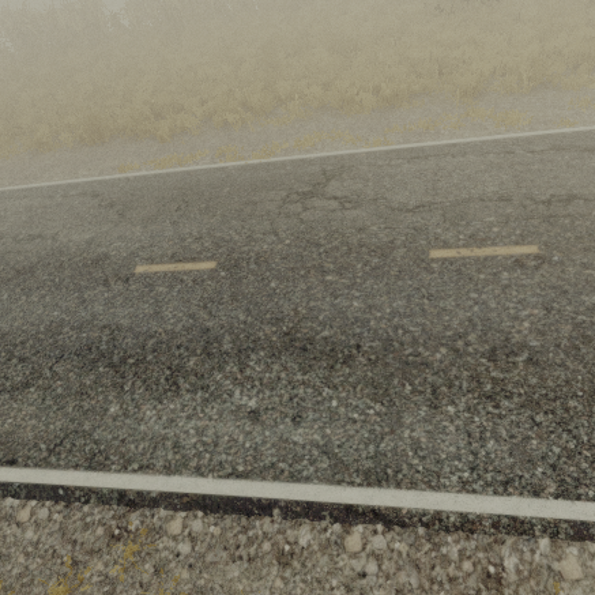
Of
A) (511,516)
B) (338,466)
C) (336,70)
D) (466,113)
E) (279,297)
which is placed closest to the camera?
(511,516)

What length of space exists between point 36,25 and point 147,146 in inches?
604

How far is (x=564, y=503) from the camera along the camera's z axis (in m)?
3.82

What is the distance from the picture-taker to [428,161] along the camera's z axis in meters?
8.48

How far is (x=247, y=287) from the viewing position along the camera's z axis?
6876 mm

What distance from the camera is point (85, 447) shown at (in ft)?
18.2

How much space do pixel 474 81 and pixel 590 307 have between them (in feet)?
23.0

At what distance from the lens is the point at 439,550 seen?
3.88 meters

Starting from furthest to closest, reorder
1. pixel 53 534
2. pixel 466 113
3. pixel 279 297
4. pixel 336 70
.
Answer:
1. pixel 336 70
2. pixel 466 113
3. pixel 279 297
4. pixel 53 534

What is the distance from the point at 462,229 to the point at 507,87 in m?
5.60

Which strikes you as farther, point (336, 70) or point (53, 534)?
point (336, 70)

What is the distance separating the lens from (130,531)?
4.77 metres

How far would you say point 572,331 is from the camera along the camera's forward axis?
5005 mm

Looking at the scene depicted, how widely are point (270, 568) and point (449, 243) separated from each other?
16.4ft

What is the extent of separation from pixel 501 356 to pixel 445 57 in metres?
10.00

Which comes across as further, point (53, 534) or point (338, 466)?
point (53, 534)

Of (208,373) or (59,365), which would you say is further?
(59,365)

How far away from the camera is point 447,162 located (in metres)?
8.29

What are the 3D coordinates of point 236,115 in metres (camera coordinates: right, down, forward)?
(-1.47, -4.50, 11.49)

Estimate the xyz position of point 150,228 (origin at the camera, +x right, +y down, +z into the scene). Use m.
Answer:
(-2.79, -1.29, 8.77)

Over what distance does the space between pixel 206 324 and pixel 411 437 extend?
11.2ft

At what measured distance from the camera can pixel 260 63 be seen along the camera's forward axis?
14.8 m

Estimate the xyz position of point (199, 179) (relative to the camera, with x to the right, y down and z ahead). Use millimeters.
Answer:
(-2091, -2531, 9962)
